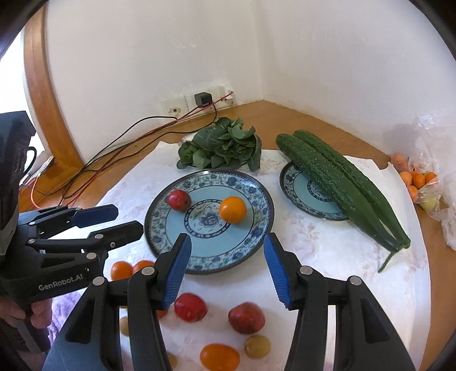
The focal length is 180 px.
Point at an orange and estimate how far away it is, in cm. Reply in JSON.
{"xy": [231, 209], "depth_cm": 20.9}
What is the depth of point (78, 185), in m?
0.38
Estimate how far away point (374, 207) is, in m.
0.16
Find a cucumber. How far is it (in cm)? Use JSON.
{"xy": [377, 205], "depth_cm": 15.7}
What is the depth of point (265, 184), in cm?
27.6
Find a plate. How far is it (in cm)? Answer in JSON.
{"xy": [221, 245], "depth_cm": 20.3}
